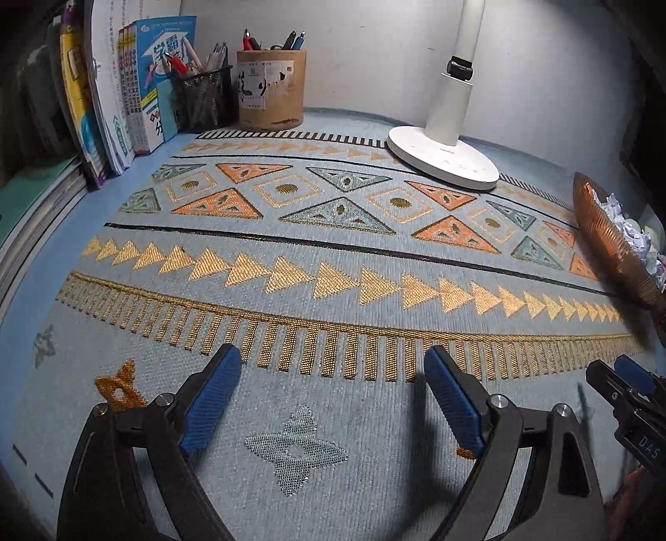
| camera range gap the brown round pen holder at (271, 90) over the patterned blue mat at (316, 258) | 3.5 in |
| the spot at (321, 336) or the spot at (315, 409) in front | the spot at (315, 409) |
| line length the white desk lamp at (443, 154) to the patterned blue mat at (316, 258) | 9.1 in |
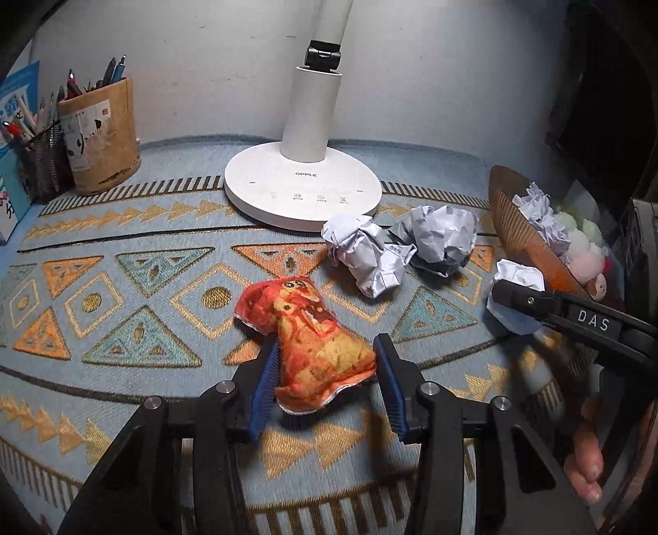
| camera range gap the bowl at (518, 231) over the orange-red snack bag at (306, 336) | 3.2 in |
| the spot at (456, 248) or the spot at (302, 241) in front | the spot at (456, 248) |
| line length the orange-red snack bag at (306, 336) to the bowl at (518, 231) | 8.6 in |
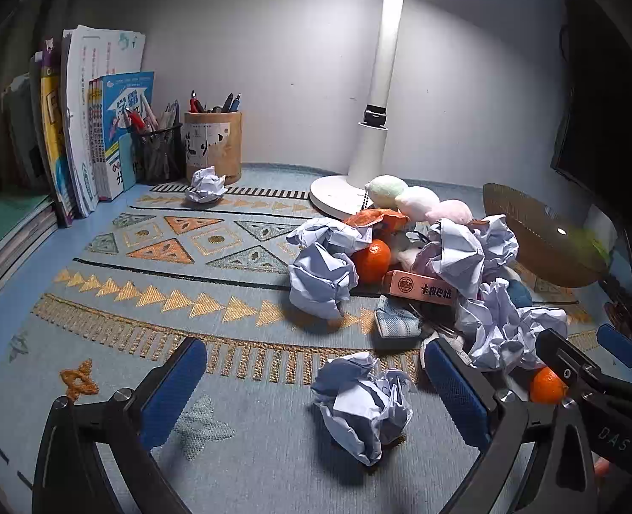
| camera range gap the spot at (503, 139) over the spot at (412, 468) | 11.4 in |
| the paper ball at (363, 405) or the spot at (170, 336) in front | the paper ball at (363, 405) |
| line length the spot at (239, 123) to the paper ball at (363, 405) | 15.9 in |
